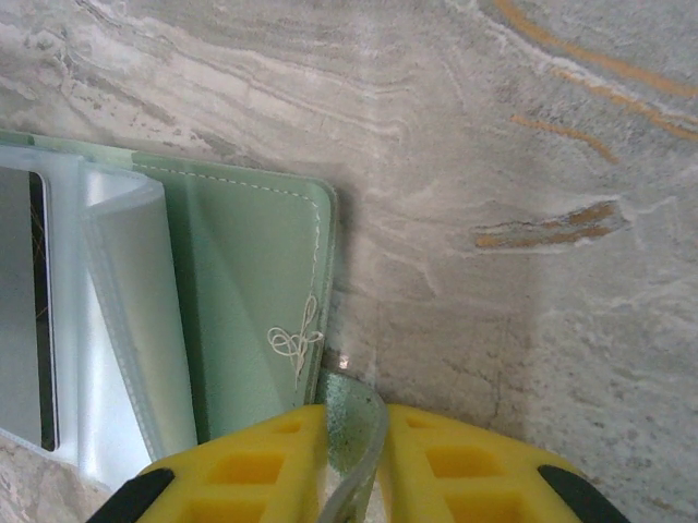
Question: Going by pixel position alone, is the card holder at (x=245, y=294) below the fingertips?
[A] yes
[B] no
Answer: B

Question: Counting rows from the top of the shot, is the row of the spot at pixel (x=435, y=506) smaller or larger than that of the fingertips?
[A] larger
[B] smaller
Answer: A

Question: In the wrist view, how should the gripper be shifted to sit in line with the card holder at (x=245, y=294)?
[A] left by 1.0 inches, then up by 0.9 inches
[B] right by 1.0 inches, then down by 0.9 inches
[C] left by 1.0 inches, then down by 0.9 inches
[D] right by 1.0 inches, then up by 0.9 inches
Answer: A

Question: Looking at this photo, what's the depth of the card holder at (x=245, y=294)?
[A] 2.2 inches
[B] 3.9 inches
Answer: B

